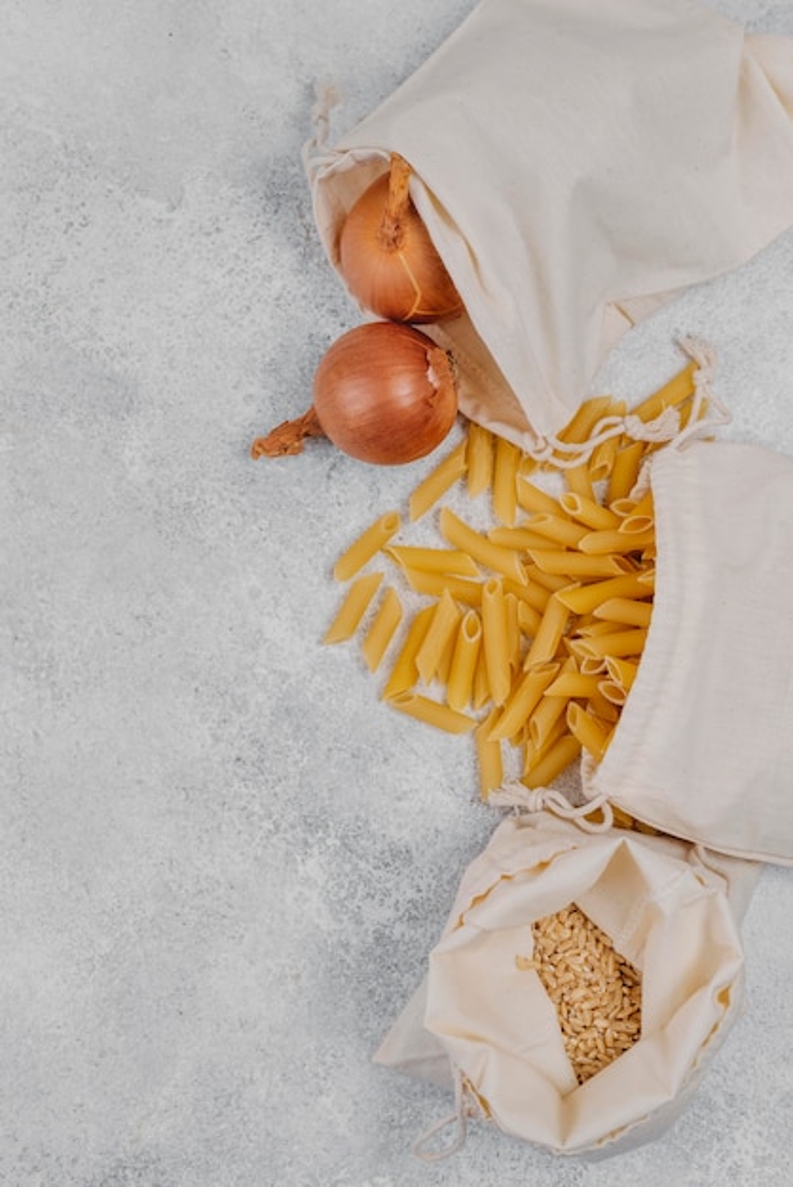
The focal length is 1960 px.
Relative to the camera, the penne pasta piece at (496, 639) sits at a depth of 81.9 cm.
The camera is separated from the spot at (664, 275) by 82.3 cm.
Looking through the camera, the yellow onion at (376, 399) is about 77.9 cm away.
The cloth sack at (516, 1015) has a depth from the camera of 80.5 cm.
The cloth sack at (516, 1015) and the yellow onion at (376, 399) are 25.9 cm apart.
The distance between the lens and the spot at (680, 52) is 79.8 cm.
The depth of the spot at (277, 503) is 84.2 cm.
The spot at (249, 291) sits 84.4 cm from the camera.
